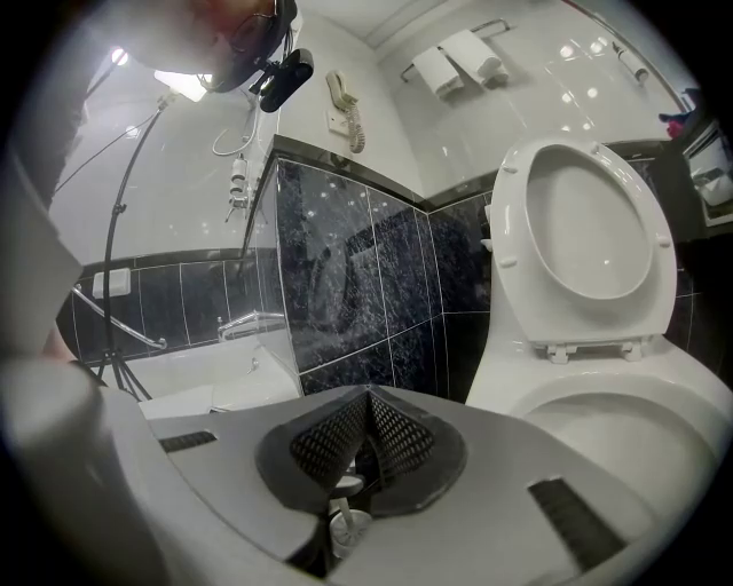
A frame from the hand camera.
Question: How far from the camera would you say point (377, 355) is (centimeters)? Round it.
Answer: 40 cm.

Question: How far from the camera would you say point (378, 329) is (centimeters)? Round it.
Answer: 40 cm.

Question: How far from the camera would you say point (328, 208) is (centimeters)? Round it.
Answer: 33 cm.

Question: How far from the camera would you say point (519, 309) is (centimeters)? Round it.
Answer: 24 cm.

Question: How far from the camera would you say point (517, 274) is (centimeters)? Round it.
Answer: 25 cm.

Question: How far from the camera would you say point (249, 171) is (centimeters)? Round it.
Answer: 58 cm.

